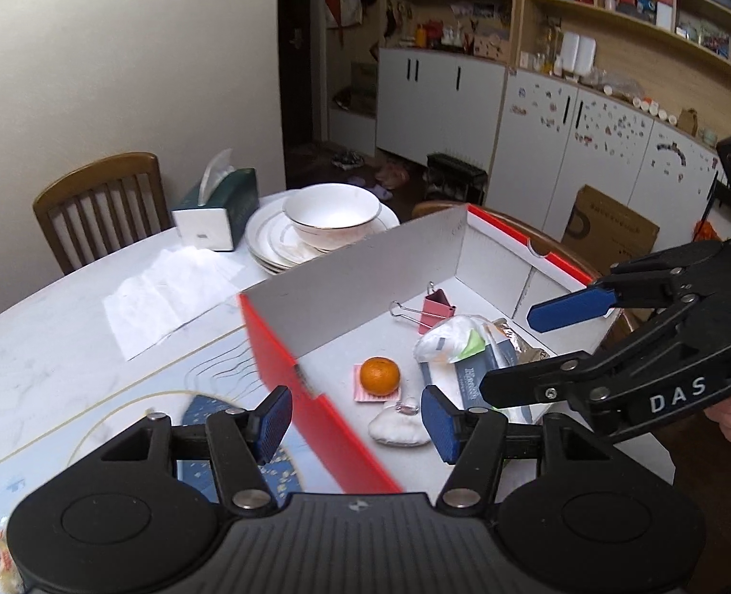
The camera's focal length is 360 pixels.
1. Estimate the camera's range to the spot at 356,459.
Maybe 18.7 cm.
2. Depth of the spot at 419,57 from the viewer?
187.8 cm.
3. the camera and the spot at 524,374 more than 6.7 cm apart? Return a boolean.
true
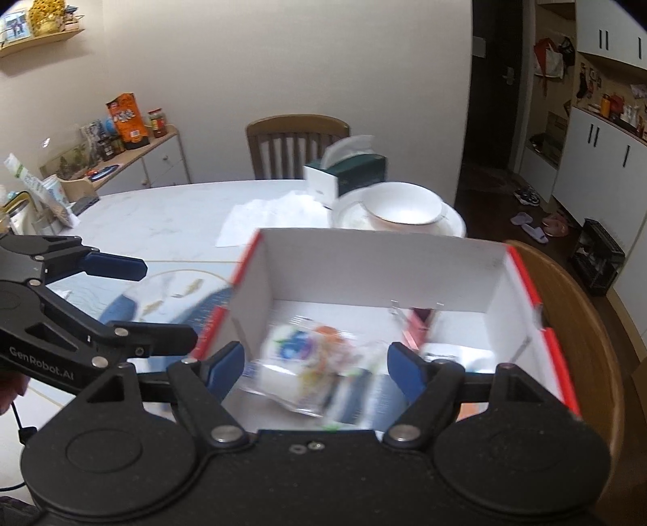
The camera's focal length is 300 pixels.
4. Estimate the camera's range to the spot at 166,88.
Maybe 104.0 cm.
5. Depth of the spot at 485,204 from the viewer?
201.8 cm.
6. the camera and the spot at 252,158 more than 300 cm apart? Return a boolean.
false
